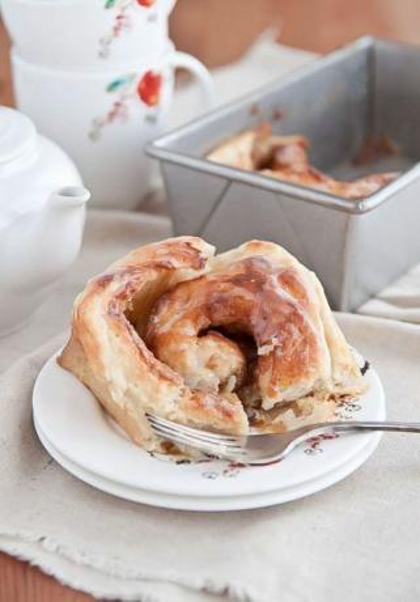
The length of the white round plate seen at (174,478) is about 14 cm.
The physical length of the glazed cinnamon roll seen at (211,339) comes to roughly 13 cm.
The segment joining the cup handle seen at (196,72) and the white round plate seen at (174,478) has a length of 38 cm.
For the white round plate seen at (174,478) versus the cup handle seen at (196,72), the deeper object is the cup handle.
